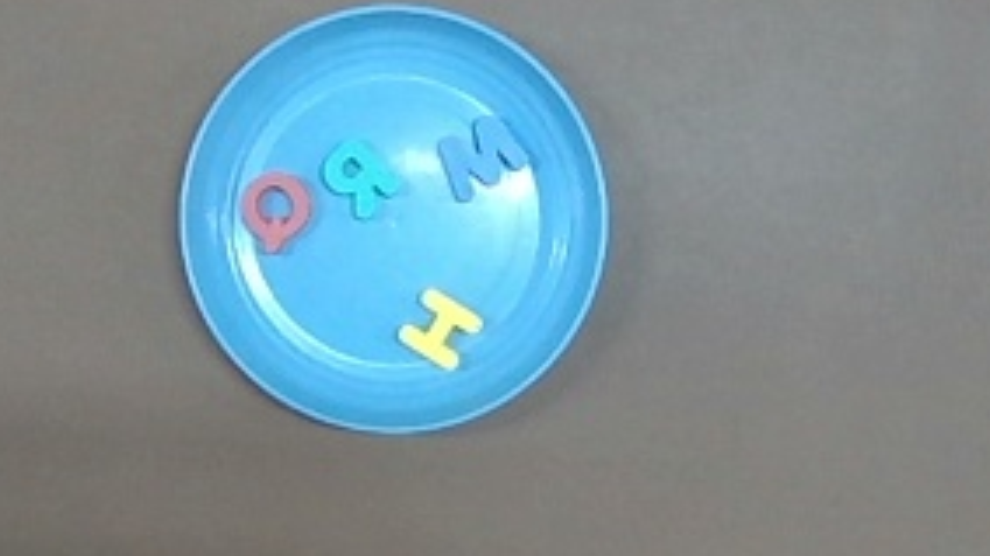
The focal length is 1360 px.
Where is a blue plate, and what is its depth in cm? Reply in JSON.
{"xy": [393, 204], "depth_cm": 63.9}
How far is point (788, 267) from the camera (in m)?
0.65
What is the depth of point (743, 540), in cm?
65.3
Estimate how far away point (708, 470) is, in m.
0.65
